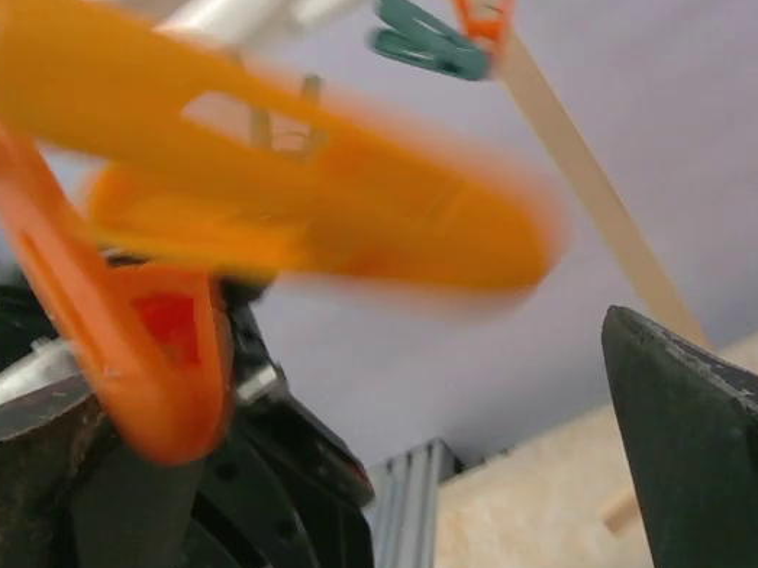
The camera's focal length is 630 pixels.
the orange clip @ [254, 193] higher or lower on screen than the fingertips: Higher
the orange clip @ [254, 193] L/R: Left
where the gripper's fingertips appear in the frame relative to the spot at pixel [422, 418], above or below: Above
